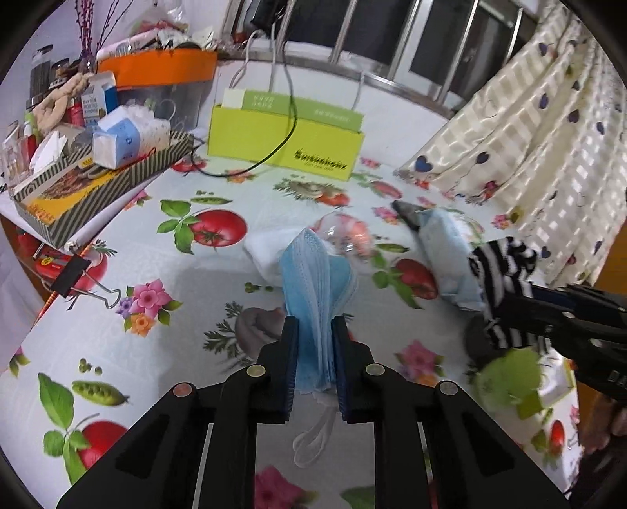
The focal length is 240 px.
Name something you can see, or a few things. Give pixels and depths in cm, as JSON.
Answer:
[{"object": "blue mask", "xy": [317, 274], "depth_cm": 11.5}]

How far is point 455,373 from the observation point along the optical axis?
18.9cm

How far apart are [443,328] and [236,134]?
0.422m

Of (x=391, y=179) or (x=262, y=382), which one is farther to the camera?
(x=391, y=179)

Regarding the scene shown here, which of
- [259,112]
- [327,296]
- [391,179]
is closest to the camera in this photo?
[327,296]

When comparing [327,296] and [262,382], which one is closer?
[262,382]

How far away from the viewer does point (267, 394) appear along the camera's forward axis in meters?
0.070

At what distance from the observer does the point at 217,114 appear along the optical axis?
0.333 m

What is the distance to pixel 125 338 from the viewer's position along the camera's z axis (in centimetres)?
13.9

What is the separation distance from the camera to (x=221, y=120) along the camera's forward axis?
340mm

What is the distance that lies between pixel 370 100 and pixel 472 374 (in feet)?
1.882

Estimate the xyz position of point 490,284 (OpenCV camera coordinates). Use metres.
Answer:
(0.088, 0.010, 0.096)

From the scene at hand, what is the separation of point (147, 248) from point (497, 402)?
1.213ft

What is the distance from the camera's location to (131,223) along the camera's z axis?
0.721 feet

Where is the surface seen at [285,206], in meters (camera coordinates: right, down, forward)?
(-0.035, -0.076, 0.313)

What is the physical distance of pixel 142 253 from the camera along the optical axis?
7.78 inches

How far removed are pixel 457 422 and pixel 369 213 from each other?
337 millimetres

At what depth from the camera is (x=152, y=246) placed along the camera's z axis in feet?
0.684
